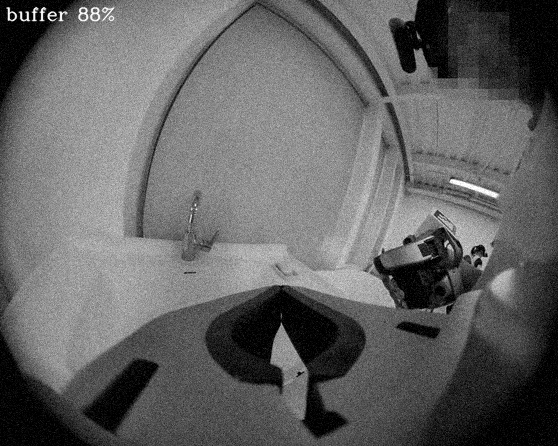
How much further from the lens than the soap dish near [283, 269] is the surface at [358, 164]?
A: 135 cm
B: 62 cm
B
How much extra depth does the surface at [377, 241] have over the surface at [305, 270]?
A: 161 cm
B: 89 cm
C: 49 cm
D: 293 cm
A
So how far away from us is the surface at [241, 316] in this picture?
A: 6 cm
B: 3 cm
A
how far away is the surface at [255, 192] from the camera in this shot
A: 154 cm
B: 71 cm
B
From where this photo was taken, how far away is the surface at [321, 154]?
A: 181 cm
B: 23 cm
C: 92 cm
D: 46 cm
C
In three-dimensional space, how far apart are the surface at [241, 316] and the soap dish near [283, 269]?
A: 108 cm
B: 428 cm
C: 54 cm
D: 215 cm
C
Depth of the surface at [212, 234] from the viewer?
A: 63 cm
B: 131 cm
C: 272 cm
A
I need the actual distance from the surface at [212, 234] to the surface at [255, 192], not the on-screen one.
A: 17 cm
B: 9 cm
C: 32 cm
C
